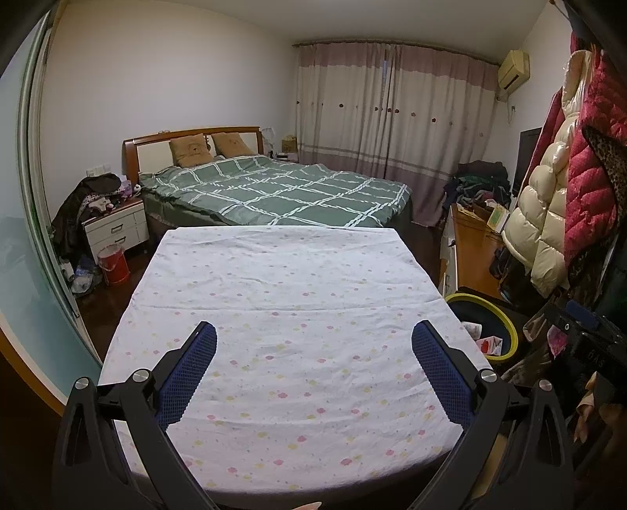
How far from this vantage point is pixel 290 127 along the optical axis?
338.8 cm

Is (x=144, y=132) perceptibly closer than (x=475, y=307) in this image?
No

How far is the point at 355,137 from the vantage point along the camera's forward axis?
117.92 inches

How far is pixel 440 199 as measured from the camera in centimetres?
271.3

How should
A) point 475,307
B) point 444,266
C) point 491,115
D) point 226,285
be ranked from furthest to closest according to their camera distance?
point 491,115 > point 444,266 > point 475,307 > point 226,285

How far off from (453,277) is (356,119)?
9.106ft

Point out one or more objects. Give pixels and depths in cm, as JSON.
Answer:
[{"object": "red carton", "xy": [490, 347], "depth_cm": 43.1}]

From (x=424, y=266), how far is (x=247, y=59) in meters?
3.267

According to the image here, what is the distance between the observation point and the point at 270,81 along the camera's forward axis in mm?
2731

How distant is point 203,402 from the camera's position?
22.8cm

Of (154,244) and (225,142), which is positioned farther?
(225,142)

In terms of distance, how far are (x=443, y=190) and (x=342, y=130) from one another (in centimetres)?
159.9

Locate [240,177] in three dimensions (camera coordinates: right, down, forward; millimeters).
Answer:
(-627, -721, 2009)

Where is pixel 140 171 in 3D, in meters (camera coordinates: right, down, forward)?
(-1.597, -0.820, 1.739)

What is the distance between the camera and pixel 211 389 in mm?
245

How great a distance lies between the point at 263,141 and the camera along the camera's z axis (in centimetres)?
311.7

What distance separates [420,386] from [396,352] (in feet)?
0.216

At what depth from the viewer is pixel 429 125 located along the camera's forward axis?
244.3 centimetres
